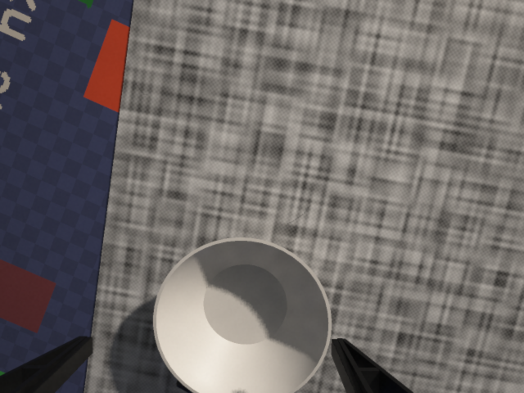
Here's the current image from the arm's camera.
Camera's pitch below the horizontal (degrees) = 84
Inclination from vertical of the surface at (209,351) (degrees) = 46
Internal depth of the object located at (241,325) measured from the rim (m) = 0.019
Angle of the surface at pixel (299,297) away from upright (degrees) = 46
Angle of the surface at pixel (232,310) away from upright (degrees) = 90
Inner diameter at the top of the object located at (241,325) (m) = 0.078
